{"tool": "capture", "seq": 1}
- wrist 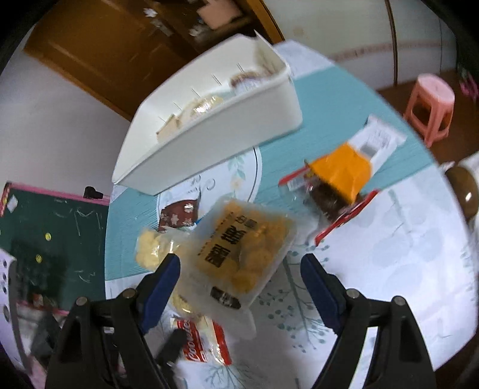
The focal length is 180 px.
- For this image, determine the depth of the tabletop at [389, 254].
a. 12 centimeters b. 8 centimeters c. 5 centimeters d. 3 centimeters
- a
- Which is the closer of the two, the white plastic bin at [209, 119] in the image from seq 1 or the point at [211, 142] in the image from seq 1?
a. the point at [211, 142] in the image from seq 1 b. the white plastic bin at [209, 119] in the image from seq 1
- b
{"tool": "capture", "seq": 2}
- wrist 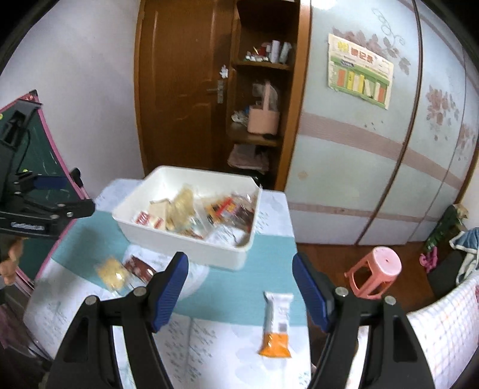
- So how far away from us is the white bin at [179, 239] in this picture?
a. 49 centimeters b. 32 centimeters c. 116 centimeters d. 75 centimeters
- b
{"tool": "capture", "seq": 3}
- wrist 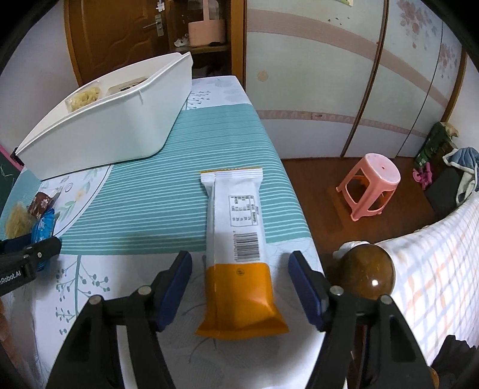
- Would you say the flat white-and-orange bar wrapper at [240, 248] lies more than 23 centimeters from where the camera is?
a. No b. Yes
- a
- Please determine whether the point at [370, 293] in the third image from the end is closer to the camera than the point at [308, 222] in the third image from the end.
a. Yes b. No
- a
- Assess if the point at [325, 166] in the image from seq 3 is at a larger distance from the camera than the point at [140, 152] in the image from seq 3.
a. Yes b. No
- a
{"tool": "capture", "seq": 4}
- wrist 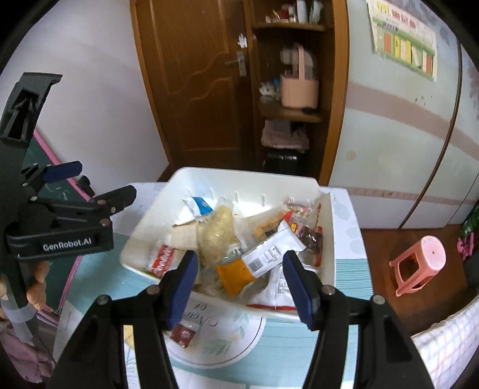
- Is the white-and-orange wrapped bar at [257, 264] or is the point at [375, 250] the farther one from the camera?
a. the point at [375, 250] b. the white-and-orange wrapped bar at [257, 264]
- a
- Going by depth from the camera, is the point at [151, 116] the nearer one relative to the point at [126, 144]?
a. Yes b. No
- b
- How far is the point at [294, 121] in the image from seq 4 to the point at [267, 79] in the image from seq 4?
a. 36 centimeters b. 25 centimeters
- a
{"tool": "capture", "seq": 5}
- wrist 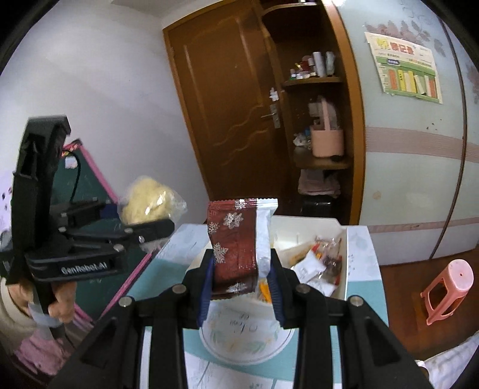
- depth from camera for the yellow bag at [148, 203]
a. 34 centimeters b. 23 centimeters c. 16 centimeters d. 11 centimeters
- c
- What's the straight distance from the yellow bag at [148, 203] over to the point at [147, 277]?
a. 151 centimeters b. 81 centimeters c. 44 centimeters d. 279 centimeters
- c
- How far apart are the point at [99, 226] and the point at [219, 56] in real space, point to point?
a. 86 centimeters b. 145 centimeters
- b
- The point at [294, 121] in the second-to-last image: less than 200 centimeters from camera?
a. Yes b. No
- a
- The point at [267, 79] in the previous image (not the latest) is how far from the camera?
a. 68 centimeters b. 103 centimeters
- b
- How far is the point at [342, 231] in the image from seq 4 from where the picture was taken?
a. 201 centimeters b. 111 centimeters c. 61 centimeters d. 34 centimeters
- d
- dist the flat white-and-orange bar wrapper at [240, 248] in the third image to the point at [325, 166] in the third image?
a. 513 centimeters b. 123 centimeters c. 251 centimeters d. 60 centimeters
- b
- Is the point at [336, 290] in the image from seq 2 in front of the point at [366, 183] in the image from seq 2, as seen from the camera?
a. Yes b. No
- a
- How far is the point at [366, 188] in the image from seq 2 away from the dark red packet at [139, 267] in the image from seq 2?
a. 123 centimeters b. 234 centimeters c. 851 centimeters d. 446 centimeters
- a
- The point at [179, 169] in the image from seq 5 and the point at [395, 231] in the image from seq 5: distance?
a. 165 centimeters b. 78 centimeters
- a
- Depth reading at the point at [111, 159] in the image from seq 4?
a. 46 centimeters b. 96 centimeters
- b
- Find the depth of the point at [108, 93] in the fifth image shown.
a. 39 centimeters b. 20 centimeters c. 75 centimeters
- c
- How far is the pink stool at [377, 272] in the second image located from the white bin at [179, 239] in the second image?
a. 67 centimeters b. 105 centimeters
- b
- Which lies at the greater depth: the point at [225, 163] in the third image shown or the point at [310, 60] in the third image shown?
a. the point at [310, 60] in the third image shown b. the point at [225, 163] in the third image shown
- a
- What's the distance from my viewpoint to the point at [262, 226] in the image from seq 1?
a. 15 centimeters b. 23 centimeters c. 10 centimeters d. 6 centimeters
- a
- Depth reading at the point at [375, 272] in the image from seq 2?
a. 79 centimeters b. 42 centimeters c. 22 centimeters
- a
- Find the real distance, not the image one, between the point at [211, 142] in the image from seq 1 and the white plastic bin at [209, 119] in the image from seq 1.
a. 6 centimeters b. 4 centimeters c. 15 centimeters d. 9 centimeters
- b
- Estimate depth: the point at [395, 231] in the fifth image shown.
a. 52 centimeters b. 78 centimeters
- b
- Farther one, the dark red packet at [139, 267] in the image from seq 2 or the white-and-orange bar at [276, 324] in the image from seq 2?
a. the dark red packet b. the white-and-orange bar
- a
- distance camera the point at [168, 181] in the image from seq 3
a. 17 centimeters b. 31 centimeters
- a
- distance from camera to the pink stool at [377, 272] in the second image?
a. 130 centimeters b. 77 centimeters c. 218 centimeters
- b
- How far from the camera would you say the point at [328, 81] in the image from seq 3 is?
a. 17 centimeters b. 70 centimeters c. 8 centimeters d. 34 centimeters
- b
